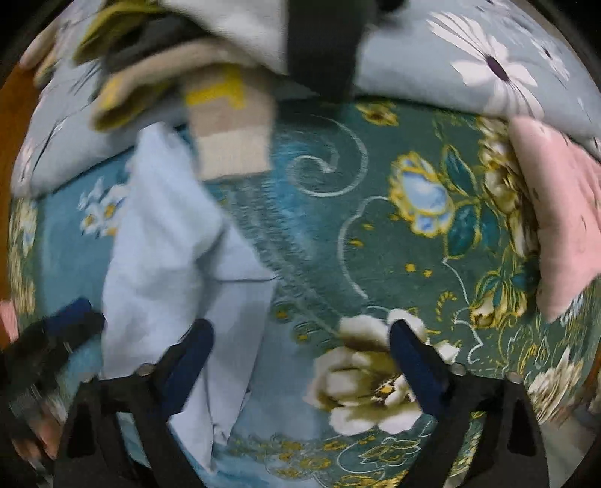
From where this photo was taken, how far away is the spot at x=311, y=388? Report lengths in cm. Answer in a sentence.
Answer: Along the camera's viewing axis, the spot at x=311, y=388 is 20.7 cm out.
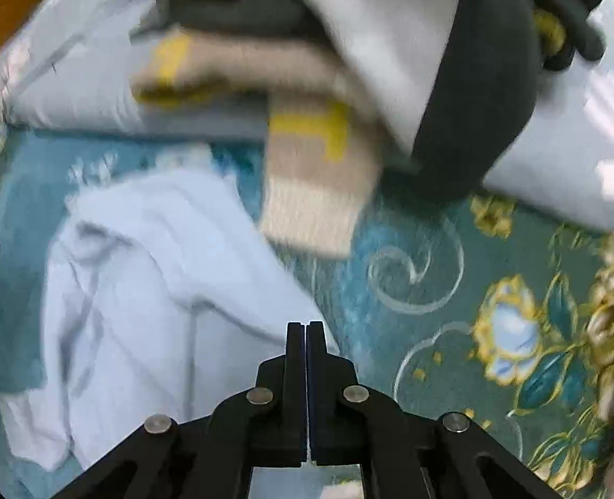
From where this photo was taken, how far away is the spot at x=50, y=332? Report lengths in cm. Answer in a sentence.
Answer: Along the camera's viewing axis, the spot at x=50, y=332 is 24.5 cm out.
